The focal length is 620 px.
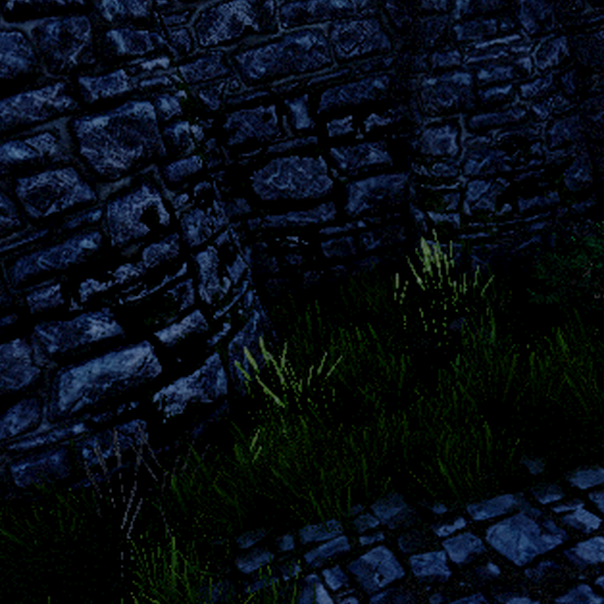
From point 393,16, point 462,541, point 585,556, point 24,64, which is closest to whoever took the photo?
point 585,556

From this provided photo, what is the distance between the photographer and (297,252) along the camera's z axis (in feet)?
32.4

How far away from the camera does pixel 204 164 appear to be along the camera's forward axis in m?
7.14

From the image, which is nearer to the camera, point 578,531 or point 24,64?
point 578,531

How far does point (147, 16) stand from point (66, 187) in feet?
6.80

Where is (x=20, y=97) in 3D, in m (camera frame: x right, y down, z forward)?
(-2.51, -1.84, 5.38)

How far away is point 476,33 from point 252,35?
10.1 feet

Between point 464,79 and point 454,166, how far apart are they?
1117mm

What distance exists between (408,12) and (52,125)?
5420mm

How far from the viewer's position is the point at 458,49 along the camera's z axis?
25.8ft

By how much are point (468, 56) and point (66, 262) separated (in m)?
5.57

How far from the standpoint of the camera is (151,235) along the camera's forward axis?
20.7 ft

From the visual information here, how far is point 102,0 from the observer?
5.66m

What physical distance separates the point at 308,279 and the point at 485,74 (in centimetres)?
412

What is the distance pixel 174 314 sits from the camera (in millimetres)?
6539

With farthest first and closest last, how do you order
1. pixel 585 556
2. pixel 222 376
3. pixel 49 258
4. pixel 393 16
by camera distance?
pixel 393 16
pixel 222 376
pixel 49 258
pixel 585 556

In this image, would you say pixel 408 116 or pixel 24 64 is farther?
pixel 408 116

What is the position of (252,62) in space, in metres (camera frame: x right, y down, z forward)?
(-0.71, -3.49, 8.71)

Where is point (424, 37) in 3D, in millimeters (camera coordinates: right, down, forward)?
(1675, -3647, 8225)

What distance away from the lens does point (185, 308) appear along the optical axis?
6.63 meters

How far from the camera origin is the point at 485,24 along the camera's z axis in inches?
301

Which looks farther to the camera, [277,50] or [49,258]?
[277,50]

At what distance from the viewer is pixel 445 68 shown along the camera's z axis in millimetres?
7999
